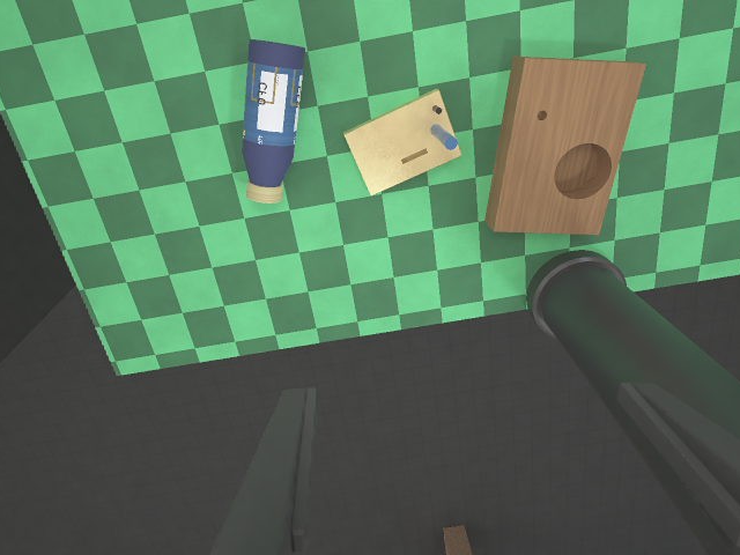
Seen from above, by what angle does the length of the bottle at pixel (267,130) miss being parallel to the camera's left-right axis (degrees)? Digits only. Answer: 80
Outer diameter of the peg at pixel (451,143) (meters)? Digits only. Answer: 0.010
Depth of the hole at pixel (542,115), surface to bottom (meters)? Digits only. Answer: 0.006
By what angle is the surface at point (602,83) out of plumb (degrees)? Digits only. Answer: 90
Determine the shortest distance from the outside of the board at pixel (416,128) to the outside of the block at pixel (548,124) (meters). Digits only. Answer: 0.033
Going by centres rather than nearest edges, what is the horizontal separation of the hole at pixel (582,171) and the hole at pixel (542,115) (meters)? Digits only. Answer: 0.062
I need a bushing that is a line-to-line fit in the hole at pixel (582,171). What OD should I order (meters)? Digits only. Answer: 0.047
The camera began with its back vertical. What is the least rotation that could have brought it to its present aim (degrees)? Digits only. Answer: 64
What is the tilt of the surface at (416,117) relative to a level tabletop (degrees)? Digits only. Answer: 0
